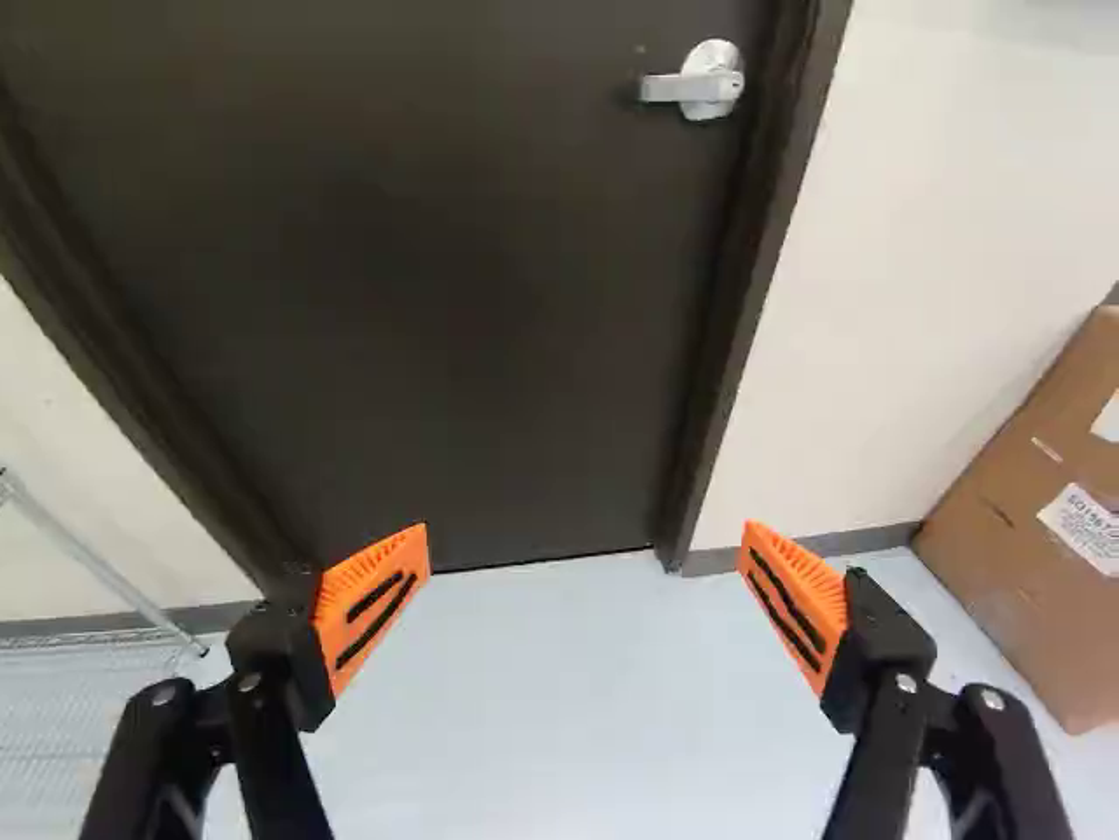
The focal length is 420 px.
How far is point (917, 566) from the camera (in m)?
1.123
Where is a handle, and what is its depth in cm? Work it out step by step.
Location: (700, 83)
Opposite edges: (640, 80), (743, 80)
Span in the image = 743 − 640 = 103 px
Physical span ≈ 11.6 cm
Depth = focal length × physical span ÷ span in the image = 420 × 11.6 ÷ 103 = 47.3 cm
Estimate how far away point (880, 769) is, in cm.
8.5
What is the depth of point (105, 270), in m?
0.561
